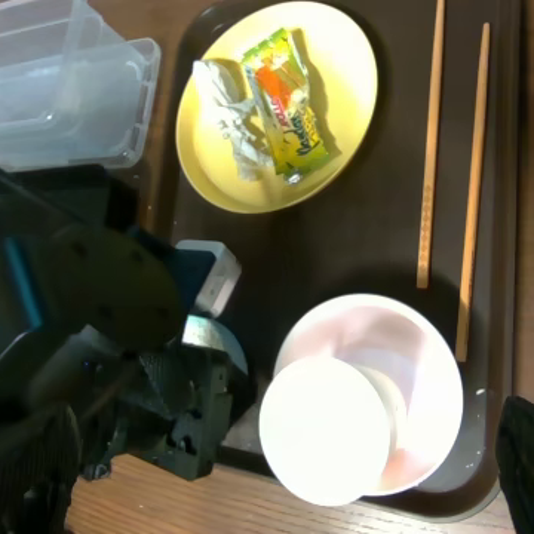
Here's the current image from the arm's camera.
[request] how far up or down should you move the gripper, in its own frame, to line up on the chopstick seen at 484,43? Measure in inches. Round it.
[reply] up by 3 inches
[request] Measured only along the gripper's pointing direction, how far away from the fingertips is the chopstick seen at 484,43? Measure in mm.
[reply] 300 millimeters
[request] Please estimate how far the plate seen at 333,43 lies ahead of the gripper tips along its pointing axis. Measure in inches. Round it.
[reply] 14 inches
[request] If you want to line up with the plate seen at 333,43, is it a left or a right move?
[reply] right
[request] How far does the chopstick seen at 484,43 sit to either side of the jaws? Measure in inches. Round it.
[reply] right by 6 inches
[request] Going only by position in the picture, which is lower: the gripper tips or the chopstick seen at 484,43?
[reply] the gripper tips
